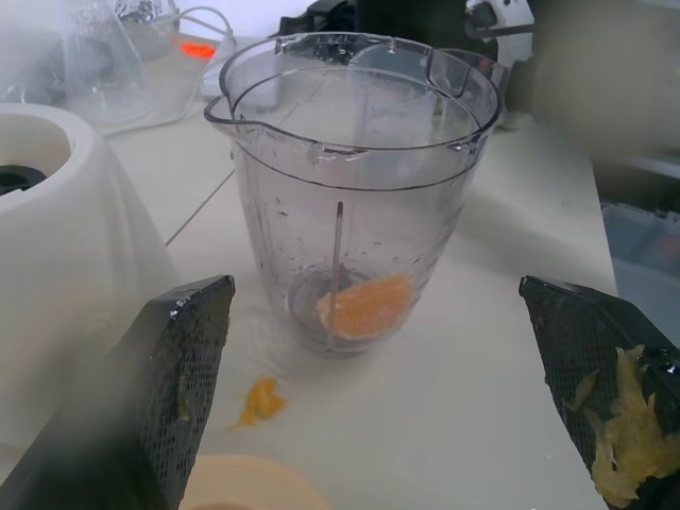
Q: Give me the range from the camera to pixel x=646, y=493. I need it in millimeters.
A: 59 mm
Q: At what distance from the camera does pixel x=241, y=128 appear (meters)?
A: 0.162 m
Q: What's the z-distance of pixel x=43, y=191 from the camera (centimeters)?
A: 17.2 cm
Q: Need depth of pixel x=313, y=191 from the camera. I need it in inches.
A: 6.6 in
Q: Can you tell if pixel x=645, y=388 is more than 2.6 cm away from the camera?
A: yes
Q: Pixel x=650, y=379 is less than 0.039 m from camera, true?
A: no
